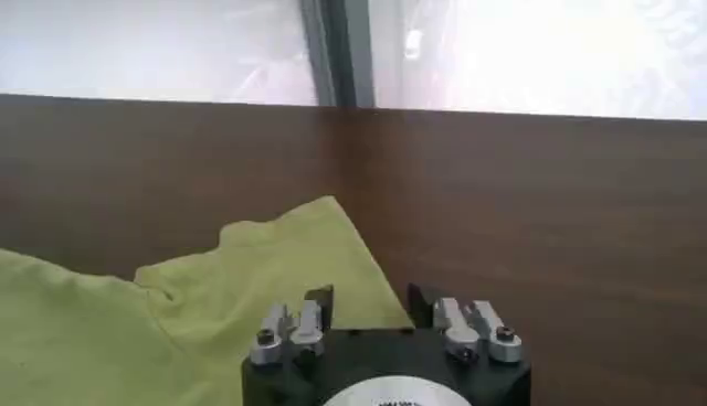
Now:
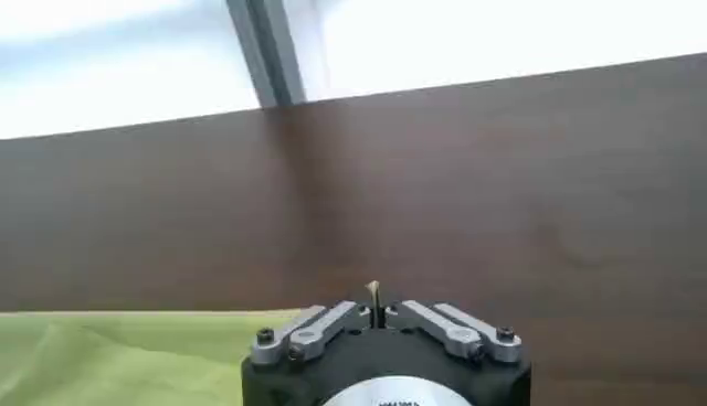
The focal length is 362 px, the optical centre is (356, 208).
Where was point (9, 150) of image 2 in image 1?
[17, 111]
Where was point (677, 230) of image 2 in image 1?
out of view
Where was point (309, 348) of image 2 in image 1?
moved
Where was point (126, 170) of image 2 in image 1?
[144, 186]
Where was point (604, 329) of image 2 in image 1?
out of view
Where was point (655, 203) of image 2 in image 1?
out of view
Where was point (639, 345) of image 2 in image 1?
out of view
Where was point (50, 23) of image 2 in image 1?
out of view
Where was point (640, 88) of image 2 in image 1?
out of view
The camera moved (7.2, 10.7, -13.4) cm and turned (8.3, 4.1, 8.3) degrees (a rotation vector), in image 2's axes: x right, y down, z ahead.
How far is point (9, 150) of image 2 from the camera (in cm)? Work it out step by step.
Match in image 1: (17, 111)
Lens distortion: small
With the camera's turn undone = (17, 111) rotated by (-8.3, -4.1, -8.3) degrees = (-35, 214)
Parallax in y = 214 - 150 = 64 px
Pixels from centre = 214 - 208 = 6 px
Depth = (focal length × move down - pixels from centre × move ahead) / parallax = (362 × 10.7 - 6 × (-13.4)) / 64 = (3873.4 - (-80.4)) / 64 = 3953.8 / 64 = 61.8 cm
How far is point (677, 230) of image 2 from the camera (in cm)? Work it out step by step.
Match in image 1: out of view, so can't triangulate
Depth ≈ 23.0 cm
